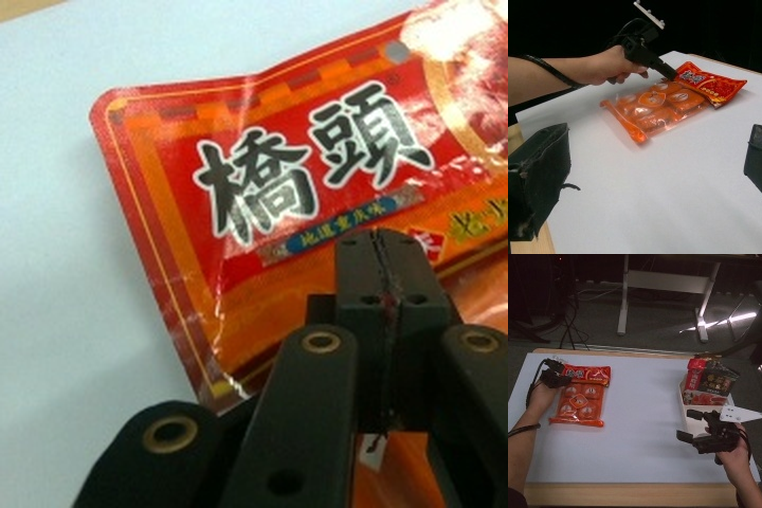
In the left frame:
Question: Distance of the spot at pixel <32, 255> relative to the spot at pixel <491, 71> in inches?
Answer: 5.8 in

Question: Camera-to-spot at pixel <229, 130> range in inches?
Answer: It's 5.4 in away.

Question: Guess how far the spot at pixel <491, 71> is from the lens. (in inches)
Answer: Estimated at 5.2 in.

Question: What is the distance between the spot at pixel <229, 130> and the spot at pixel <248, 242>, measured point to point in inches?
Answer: Around 1.4 in, point to point.

